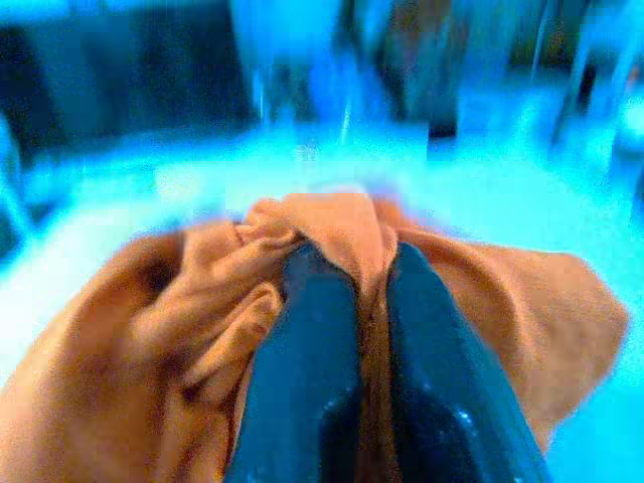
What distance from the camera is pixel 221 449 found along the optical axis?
0.086 meters

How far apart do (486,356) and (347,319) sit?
2.2 centimetres

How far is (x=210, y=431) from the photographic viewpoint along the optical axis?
9.0 centimetres

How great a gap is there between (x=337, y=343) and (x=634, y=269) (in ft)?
1.580

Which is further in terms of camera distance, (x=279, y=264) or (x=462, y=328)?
(x=279, y=264)

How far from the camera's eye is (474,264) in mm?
94

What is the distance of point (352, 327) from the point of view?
0.066 metres

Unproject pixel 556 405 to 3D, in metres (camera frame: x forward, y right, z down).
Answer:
(0.088, 0.051, 0.036)

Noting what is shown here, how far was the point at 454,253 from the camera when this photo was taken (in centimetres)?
9.7

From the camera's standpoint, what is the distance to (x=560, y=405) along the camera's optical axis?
89 mm

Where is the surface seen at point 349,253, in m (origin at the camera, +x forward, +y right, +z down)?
(0.078, 0.005, 0.003)

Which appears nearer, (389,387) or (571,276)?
(389,387)

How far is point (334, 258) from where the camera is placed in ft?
0.261

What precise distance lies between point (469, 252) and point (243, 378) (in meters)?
0.059

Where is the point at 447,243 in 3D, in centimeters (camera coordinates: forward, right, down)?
(9.9, 3.1, 0.1)

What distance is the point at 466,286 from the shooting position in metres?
0.092

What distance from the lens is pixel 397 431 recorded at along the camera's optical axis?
0.210ft

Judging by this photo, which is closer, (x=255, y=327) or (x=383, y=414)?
(x=383, y=414)

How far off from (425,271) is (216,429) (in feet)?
0.189

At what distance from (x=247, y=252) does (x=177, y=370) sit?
1.23 inches
